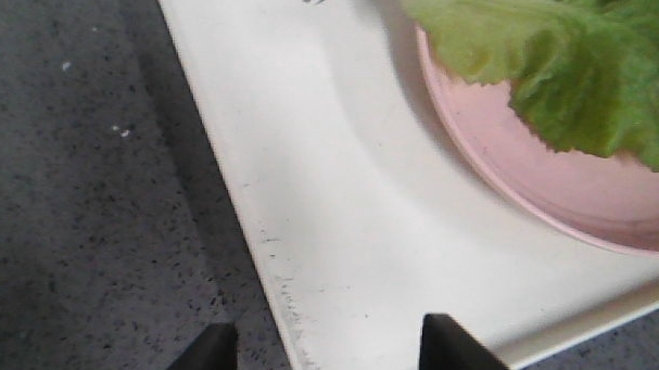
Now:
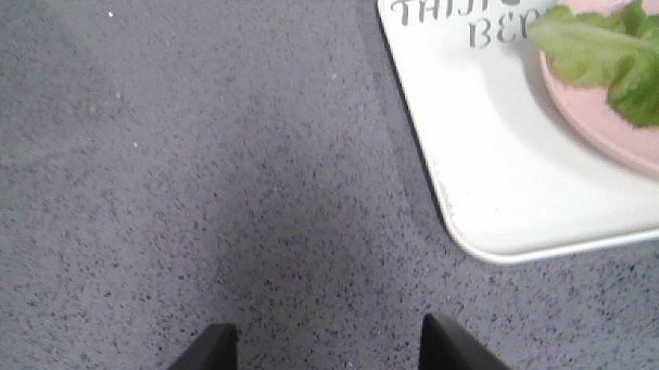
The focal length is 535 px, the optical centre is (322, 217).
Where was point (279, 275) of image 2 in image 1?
out of view
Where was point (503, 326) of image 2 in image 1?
out of view
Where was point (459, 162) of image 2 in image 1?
[303, 230]
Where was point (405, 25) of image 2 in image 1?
out of view
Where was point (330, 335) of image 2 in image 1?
out of view
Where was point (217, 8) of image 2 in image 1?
out of view
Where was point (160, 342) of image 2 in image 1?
out of view
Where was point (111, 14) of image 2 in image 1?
out of view
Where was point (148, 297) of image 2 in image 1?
out of view
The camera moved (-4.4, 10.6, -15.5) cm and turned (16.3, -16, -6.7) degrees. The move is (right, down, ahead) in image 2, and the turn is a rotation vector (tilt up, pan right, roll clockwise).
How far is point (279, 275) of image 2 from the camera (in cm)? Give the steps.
Same point in image 1: out of view, so can't triangulate
Depth ≈ 32.9 cm
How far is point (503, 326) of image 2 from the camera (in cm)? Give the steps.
Same point in image 1: out of view, so can't triangulate
Depth ≈ 30.3 cm
